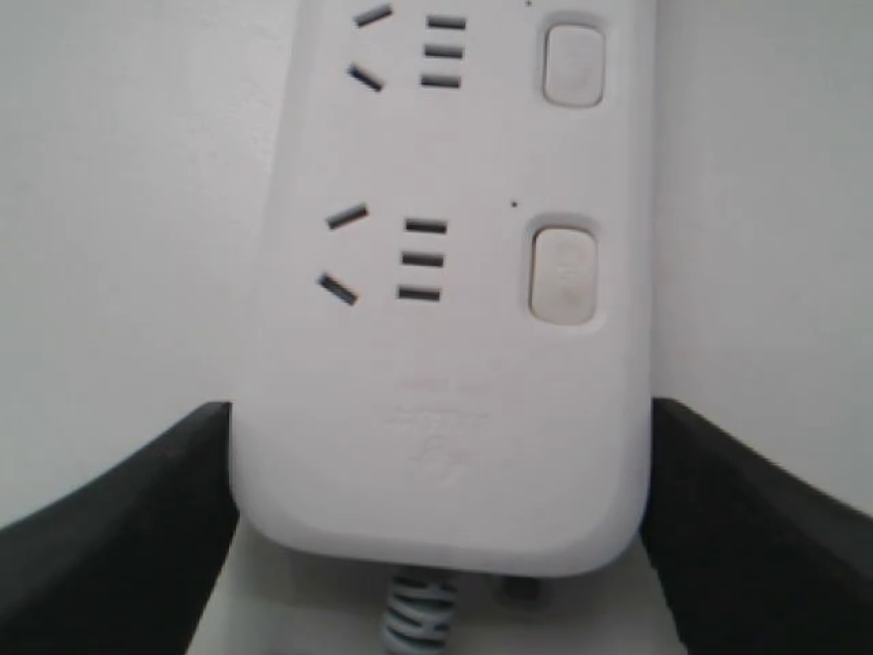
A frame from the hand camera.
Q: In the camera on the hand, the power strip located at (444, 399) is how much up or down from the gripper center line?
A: Looking through the wrist camera, the vertical separation between the gripper's forward line and the power strip is 1.7 cm up.
